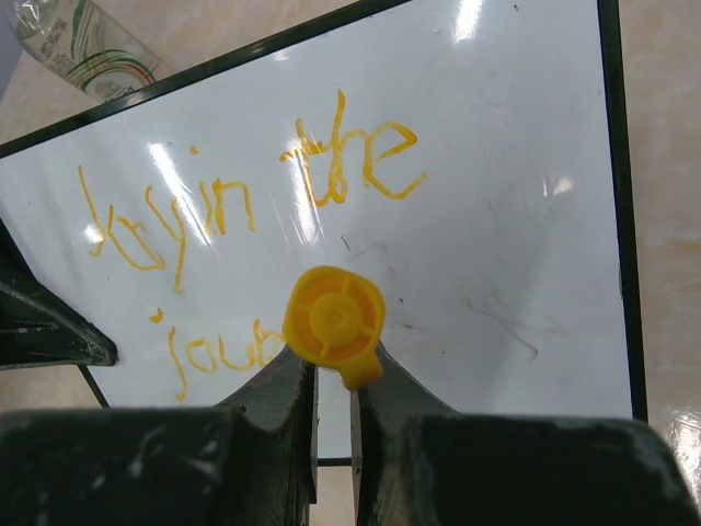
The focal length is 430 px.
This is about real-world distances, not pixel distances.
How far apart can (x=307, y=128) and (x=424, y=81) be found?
4.8 centimetres

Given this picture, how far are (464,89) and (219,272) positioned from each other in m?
0.135

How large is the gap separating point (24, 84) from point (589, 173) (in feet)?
2.295

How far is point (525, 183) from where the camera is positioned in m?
0.157

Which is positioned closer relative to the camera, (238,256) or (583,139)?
(583,139)

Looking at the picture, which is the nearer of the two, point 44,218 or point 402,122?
point 402,122

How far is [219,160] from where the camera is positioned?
184mm

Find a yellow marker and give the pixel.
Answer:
[334, 318]

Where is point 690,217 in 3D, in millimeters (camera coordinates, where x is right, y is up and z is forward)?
(178, 26, 221)

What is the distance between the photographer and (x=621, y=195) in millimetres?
149

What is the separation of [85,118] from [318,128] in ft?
0.363

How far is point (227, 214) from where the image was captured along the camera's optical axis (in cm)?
19.4

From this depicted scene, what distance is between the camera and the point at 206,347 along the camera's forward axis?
23.0 cm

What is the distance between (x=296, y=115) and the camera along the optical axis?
16.9cm

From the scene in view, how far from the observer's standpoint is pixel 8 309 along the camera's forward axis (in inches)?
9.55

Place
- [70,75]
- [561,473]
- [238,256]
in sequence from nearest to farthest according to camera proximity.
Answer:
[561,473] < [238,256] < [70,75]

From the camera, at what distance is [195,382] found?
0.800 feet

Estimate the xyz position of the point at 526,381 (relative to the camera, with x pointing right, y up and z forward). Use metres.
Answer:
(0.078, -0.051, 0.188)
